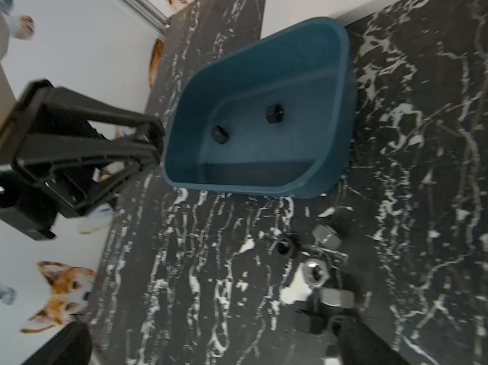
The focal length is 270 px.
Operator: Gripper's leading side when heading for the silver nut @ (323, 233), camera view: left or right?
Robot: right
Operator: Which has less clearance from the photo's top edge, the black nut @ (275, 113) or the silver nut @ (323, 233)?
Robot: the black nut
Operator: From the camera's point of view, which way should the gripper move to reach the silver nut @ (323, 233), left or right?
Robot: right
